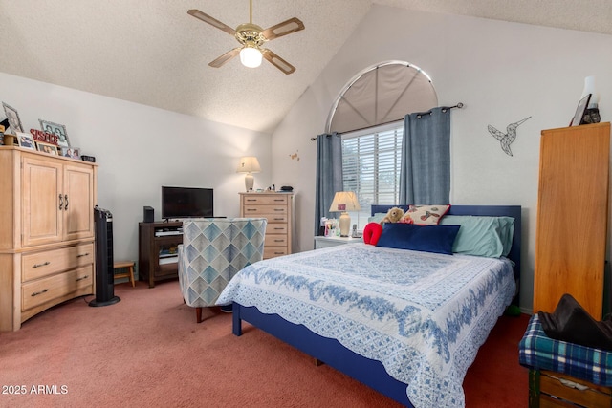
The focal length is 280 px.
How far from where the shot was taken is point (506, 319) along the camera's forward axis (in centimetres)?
263

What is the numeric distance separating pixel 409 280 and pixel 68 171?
3384mm

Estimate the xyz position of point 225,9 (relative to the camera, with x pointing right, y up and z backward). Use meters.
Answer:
(-0.91, 2.20, -3.19)

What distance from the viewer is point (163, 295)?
3.31m

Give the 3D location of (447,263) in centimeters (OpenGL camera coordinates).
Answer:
(110, -46, -221)

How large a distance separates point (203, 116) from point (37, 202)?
260cm

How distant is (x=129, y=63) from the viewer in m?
3.44

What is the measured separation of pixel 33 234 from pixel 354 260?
285 cm

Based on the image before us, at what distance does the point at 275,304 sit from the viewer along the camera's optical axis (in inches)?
74.9

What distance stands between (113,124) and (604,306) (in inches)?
212

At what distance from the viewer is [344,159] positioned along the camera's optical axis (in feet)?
14.7

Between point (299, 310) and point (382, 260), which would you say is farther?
point (382, 260)

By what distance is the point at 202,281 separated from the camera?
2.46 m

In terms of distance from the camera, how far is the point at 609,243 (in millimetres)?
2381

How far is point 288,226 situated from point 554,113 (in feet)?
11.6

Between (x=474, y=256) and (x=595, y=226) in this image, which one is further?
(x=474, y=256)

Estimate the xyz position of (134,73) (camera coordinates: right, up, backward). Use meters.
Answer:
(-2.16, 1.65, -3.56)

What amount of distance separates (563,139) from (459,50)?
6.34 feet

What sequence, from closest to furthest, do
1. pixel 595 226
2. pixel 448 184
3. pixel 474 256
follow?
pixel 595 226, pixel 474 256, pixel 448 184

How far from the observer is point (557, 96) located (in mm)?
2604

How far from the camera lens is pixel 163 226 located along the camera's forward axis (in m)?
3.72

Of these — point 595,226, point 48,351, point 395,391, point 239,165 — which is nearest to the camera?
point 395,391

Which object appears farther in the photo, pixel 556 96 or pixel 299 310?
pixel 556 96
